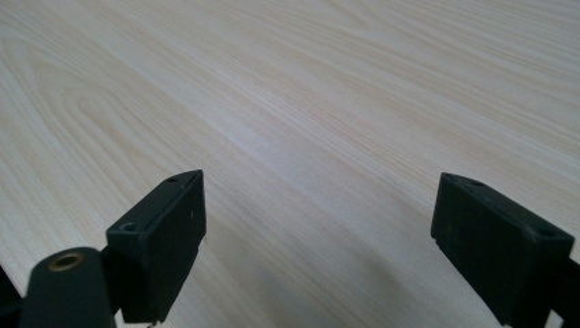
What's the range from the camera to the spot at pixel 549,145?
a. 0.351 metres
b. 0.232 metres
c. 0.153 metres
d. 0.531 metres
c. 0.153 metres
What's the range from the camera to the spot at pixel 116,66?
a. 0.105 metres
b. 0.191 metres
b. 0.191 metres
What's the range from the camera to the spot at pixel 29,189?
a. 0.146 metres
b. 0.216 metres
a. 0.146 metres
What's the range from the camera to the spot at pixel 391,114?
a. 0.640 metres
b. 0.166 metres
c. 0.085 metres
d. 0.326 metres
b. 0.166 metres
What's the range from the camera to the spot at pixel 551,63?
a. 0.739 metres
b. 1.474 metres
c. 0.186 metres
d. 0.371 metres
c. 0.186 metres
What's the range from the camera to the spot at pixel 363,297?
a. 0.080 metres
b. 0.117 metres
b. 0.117 metres
